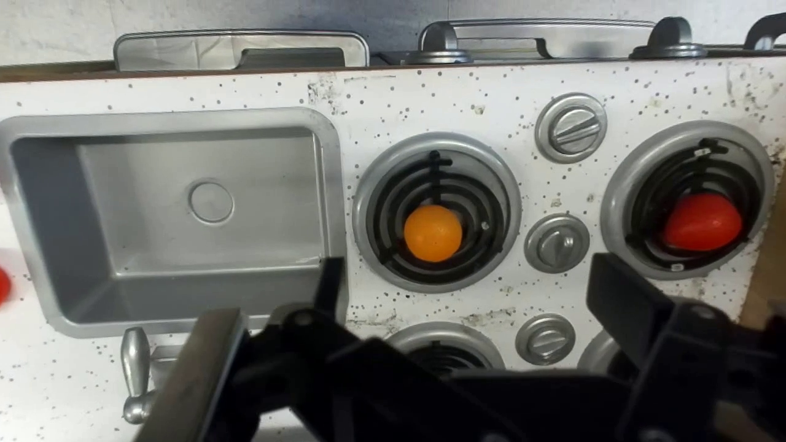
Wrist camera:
Measured across, the drain at column 211, row 203 comes to 0.042 meters.
Checking the drain at column 211, row 203 against the stove burner at column 427, row 185, the one with less depth is the stove burner.
